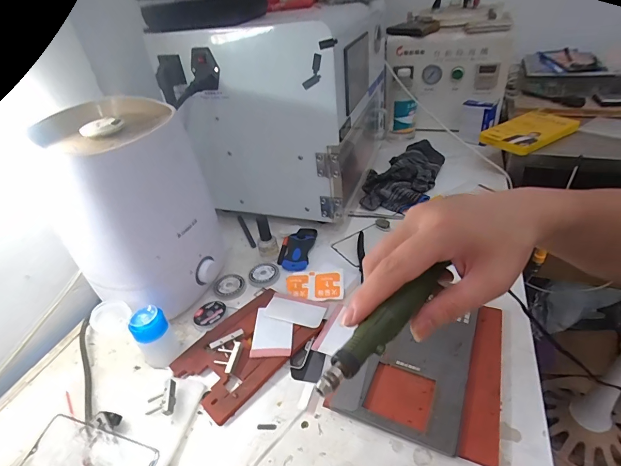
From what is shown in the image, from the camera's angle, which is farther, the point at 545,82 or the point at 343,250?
the point at 545,82

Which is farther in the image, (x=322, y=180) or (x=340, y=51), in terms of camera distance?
(x=322, y=180)

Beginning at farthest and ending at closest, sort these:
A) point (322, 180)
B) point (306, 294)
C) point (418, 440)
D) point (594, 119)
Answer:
point (594, 119) → point (322, 180) → point (306, 294) → point (418, 440)

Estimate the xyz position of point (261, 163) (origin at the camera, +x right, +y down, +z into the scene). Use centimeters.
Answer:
(-8.3, -11.7, 60.6)

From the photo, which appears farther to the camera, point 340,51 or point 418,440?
point 340,51

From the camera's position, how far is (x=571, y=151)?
67.2 cm

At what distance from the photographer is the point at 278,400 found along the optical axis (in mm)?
399

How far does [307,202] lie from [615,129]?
0.65 meters

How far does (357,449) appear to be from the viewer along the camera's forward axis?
351 millimetres

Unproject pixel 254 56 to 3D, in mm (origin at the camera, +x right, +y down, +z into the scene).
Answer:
(-76, -239, 486)

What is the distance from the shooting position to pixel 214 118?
577 millimetres

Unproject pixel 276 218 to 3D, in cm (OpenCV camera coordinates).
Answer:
(-6.2, -2.6, 65.9)

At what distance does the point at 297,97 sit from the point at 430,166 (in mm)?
358

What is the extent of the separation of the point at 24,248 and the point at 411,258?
0.49 m

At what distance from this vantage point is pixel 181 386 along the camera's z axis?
0.42 meters

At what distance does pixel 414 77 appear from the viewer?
0.94m

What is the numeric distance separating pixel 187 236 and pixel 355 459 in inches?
12.68

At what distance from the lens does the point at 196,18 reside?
0.51 metres

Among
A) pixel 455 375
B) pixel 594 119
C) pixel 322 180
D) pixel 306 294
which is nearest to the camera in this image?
pixel 455 375

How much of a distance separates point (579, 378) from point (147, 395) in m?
1.19

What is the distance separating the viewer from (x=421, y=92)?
93.5 cm

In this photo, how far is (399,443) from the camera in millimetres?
350

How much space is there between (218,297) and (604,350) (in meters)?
1.17
